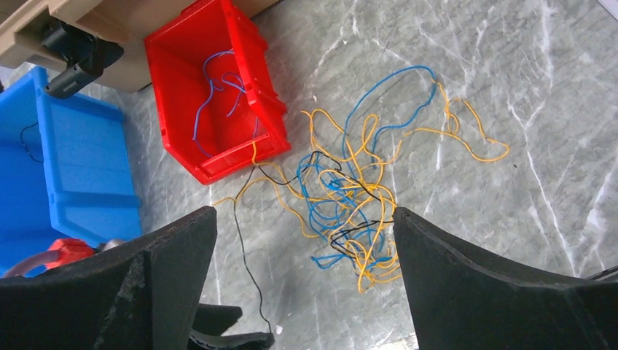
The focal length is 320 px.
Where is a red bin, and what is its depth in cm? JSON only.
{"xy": [209, 136], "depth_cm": 40.0}
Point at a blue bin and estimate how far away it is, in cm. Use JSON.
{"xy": [67, 195], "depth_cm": 35.3}
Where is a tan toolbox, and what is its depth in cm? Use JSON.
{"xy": [121, 21], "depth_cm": 32.9}
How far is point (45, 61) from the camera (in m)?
0.34
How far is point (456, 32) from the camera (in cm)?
31.7
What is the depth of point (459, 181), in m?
0.30
